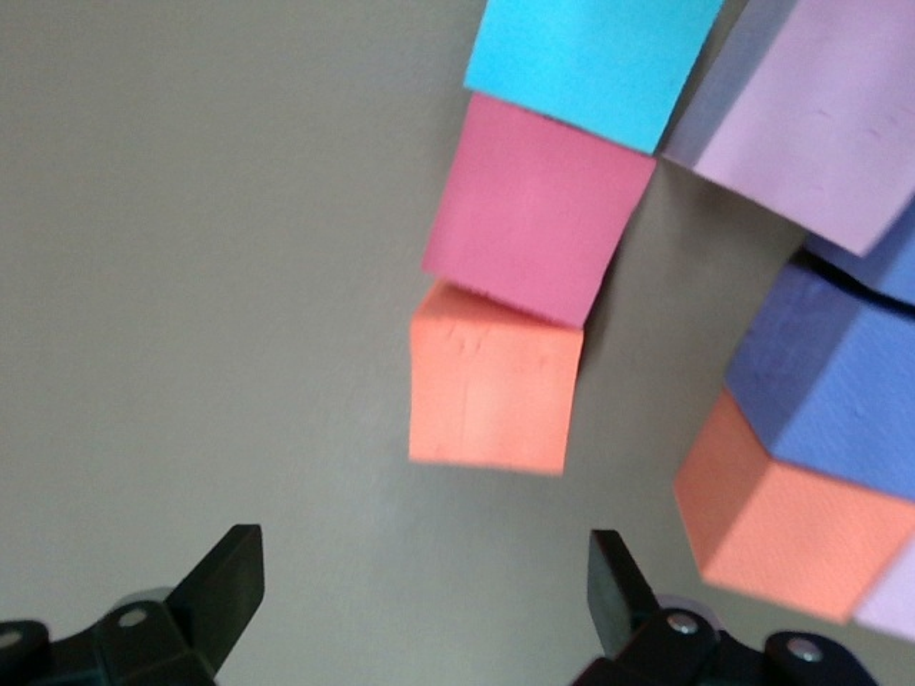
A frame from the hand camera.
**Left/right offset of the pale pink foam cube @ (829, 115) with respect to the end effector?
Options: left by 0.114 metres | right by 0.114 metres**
right by 0.114 metres

